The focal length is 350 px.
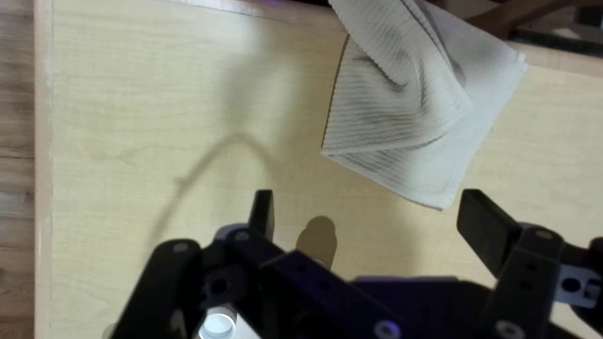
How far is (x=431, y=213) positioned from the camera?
452 millimetres

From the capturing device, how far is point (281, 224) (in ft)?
1.407

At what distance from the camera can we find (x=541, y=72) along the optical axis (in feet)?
1.412

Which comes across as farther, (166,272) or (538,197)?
(538,197)

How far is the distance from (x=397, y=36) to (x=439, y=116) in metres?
0.099

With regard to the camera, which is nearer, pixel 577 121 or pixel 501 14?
pixel 501 14

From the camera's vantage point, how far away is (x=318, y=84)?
1.320ft

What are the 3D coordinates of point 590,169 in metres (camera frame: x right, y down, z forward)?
(0.386, -0.001, 0.467)

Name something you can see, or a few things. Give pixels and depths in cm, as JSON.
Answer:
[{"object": "folded towel", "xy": [401, 122], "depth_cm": 39.9}]

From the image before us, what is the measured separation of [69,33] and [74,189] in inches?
6.62

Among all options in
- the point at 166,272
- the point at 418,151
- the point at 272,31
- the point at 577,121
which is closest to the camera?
the point at 166,272

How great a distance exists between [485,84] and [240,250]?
0.411 meters

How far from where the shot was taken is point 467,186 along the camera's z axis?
449 millimetres

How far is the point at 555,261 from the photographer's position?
3.77 inches

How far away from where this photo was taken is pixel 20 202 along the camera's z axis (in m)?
1.153

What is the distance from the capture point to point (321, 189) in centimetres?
42.6

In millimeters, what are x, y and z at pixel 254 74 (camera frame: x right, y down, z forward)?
(-56, -109, 392)

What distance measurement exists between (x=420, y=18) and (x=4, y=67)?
49.36 inches
